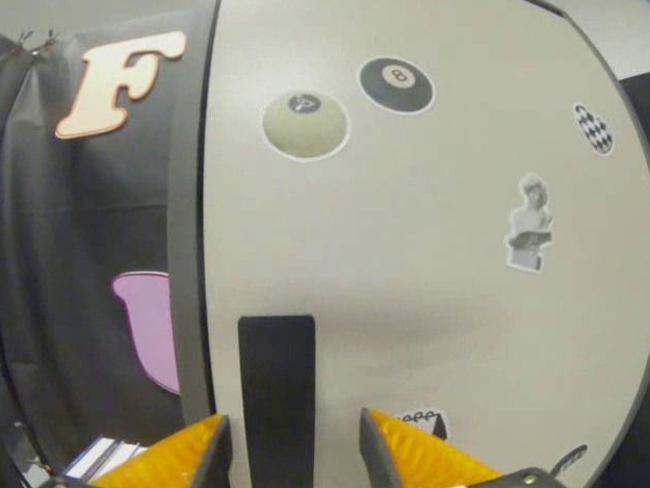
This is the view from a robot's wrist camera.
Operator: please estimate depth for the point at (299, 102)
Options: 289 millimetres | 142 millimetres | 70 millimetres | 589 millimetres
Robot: 142 millimetres
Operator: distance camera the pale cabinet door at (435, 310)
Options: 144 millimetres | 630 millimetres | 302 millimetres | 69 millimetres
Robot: 144 millimetres
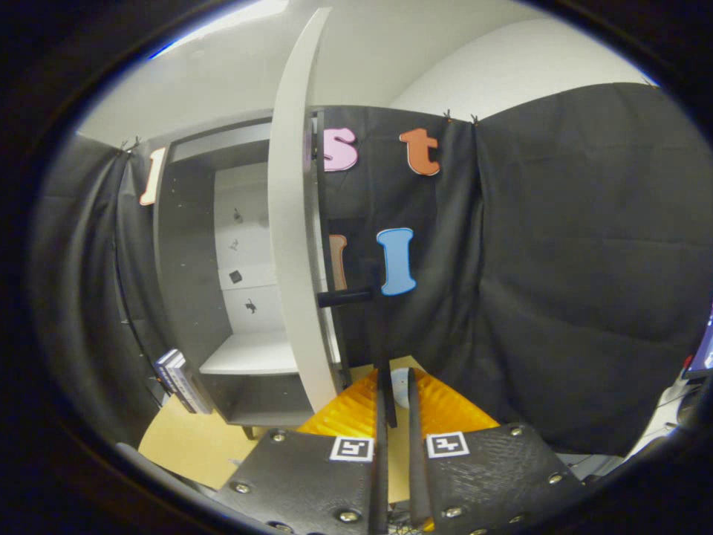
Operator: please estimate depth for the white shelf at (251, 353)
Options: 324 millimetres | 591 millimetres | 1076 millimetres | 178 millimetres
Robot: 591 millimetres
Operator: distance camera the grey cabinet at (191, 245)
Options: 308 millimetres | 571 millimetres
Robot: 571 millimetres
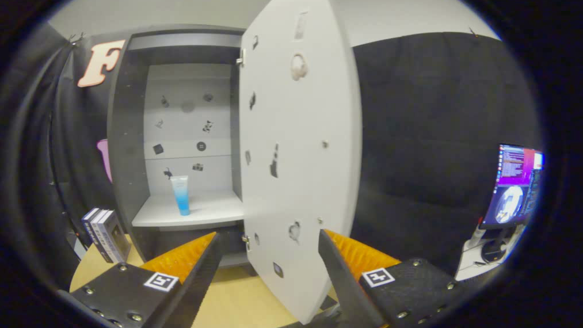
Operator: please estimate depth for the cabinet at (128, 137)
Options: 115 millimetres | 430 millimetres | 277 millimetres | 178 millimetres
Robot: 430 millimetres
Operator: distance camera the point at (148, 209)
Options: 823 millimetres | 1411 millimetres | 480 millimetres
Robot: 480 millimetres
